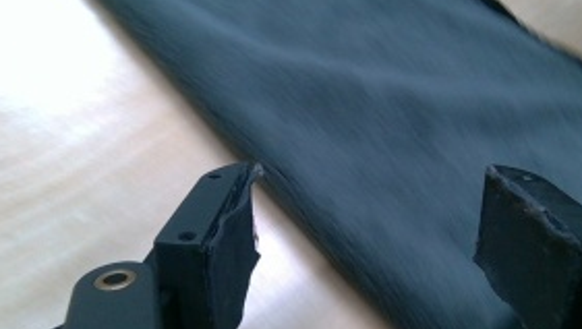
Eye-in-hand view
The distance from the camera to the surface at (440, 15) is 25.2 centimetres.
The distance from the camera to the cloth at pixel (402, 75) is 21.3 centimetres.
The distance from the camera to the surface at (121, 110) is 17.9 centimetres.
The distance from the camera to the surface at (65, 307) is 13.0 centimetres.
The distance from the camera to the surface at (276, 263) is 14.7 centimetres.
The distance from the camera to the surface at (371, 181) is 17.5 centimetres.
